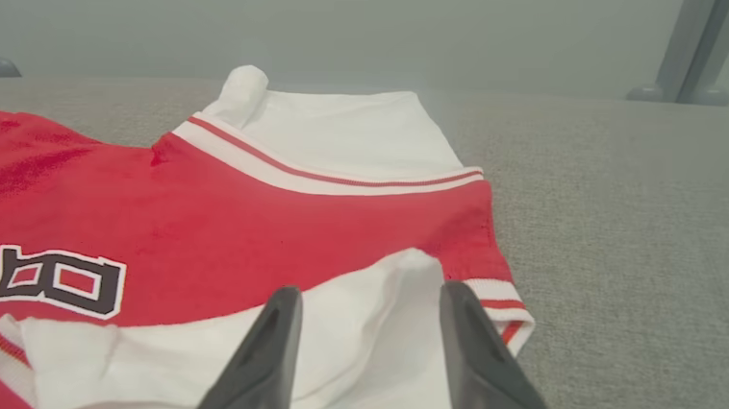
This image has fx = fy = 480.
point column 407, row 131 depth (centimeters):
27
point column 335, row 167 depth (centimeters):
23
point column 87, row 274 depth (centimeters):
18
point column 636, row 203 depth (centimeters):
22
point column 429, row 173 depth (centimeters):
23
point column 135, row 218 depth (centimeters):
21
